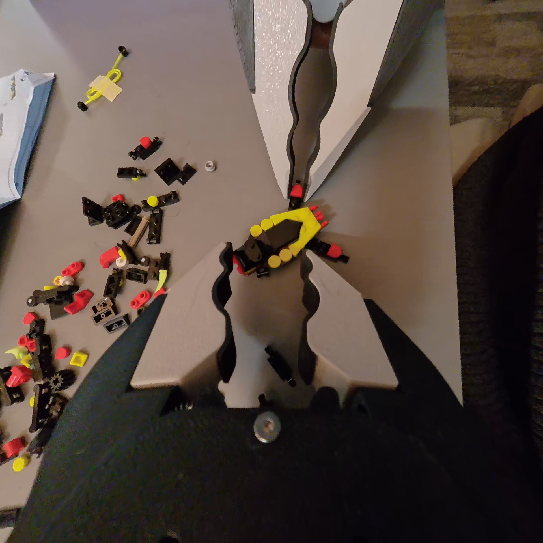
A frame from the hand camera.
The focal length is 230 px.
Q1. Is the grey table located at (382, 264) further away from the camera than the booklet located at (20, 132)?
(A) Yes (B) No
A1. B

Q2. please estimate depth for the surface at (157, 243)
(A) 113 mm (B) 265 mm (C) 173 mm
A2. C

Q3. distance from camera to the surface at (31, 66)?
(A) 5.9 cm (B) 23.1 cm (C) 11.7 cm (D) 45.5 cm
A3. B

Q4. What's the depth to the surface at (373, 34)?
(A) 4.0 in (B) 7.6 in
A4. A

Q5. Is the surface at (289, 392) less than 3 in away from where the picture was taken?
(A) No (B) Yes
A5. A

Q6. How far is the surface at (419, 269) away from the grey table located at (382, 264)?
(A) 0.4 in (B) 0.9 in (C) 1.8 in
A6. B

